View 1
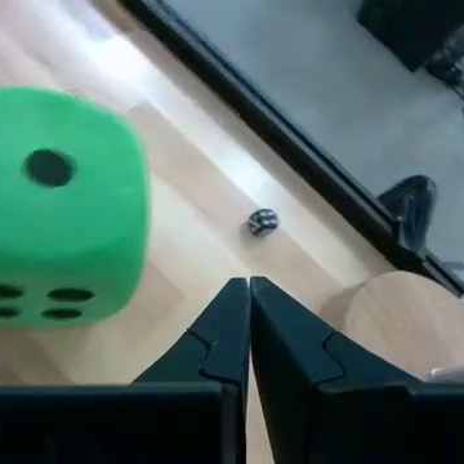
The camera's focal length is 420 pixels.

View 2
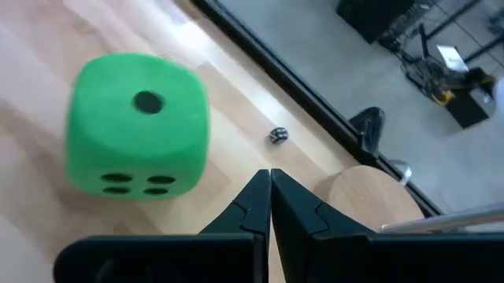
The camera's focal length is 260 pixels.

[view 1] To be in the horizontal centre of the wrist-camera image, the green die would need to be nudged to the right.
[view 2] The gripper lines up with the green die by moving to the left.
